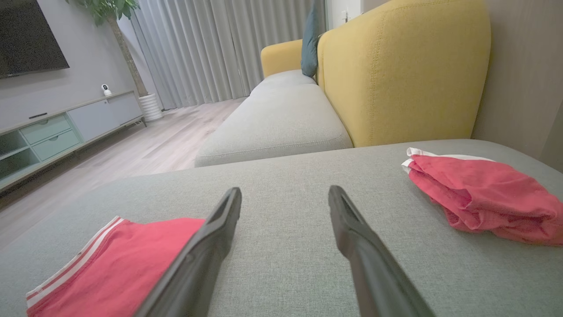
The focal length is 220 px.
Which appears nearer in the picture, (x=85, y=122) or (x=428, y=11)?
(x=428, y=11)

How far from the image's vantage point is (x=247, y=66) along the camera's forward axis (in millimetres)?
3579

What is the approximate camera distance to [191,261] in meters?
0.068

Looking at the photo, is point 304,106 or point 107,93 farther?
point 107,93

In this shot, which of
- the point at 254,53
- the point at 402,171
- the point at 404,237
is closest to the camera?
the point at 404,237

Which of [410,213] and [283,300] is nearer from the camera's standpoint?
[283,300]

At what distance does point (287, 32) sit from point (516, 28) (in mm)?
3474

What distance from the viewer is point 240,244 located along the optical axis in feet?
0.990

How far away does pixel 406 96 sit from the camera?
1.808 feet

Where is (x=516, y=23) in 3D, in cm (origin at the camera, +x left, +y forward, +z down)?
(-50.7, 43.0, -33.1)

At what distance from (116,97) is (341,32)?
277.9cm

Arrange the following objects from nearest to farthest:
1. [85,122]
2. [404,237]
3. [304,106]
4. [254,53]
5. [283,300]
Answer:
[283,300]
[404,237]
[304,106]
[85,122]
[254,53]

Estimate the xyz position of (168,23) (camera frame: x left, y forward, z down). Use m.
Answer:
(1.774, 3.296, -2.379)

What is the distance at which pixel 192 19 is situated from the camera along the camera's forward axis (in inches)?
128.28

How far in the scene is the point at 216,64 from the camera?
3.579m

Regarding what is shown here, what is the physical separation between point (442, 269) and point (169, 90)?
178.13 inches

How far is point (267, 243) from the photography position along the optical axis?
29.5cm

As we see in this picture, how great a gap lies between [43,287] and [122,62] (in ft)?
12.741

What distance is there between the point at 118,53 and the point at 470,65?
158.75 inches

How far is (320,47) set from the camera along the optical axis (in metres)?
1.587

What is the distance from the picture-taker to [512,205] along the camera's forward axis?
216 mm

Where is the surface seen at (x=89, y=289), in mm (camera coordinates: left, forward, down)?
(232, 250, 136)

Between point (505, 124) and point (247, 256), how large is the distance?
667 millimetres
